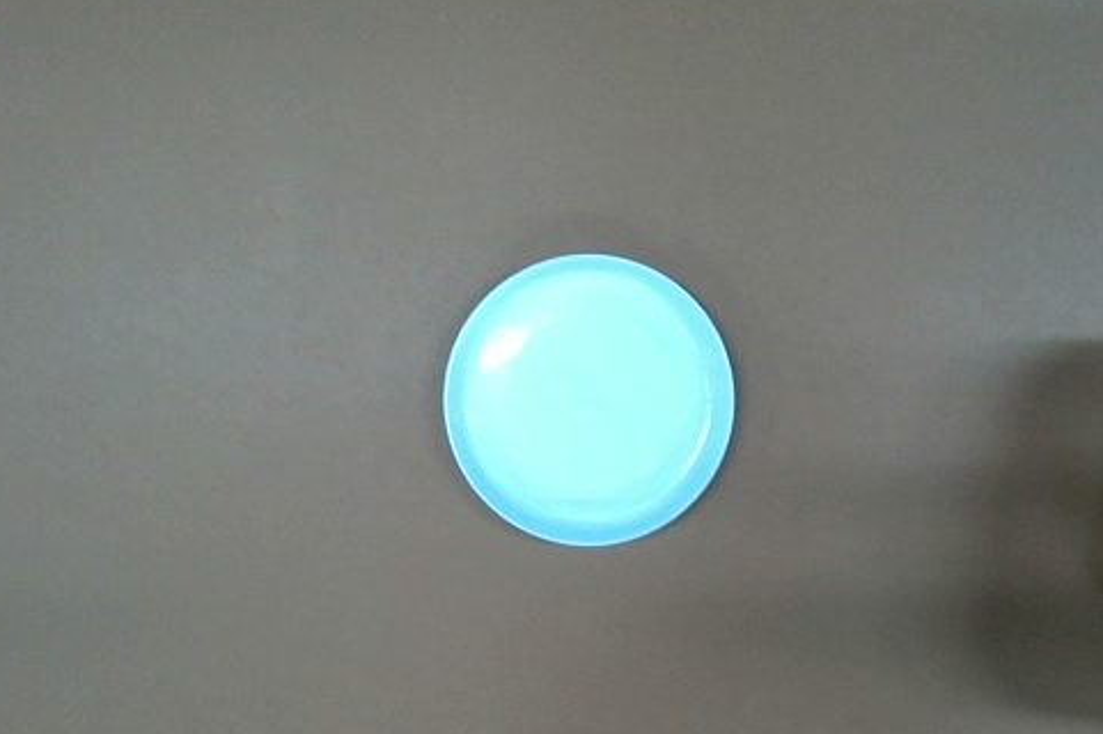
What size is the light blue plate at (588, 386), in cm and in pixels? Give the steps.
Real span ≈ 18.6 cm
Edges: (590, 255), (590, 544)
Apparent span = 544 - 255 = 289 px
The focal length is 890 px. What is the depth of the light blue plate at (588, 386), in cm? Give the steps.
Distance = focal length * real span / apparent span = 890 * 18.6 / 289 = 57.3 cm
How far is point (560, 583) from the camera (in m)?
0.604
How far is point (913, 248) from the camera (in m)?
0.576
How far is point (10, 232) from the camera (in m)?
0.580
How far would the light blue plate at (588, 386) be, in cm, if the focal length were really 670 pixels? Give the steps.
Distance = focal length * real span / apparent span = 670 * 18.6 / 289 = 43.1 cm
